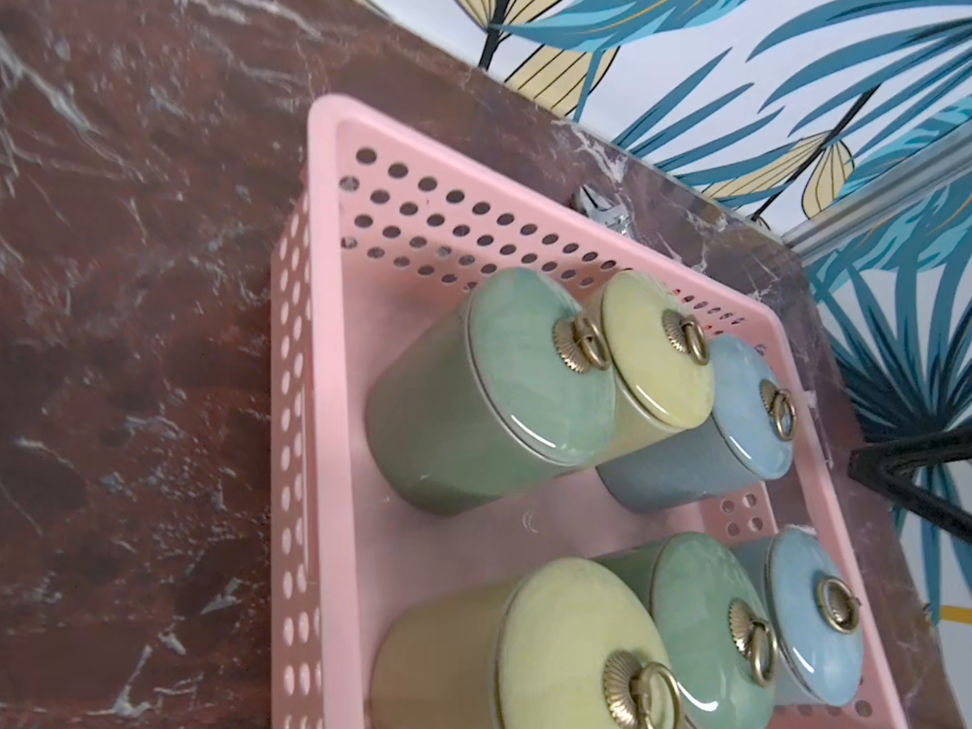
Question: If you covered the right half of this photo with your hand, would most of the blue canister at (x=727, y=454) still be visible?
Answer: no

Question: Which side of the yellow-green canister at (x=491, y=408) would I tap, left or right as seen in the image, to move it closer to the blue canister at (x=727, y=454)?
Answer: left

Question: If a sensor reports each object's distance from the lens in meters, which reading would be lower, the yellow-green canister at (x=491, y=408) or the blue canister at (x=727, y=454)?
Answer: the yellow-green canister

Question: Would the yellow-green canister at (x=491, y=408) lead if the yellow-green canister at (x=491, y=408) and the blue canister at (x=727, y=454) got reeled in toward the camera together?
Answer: yes

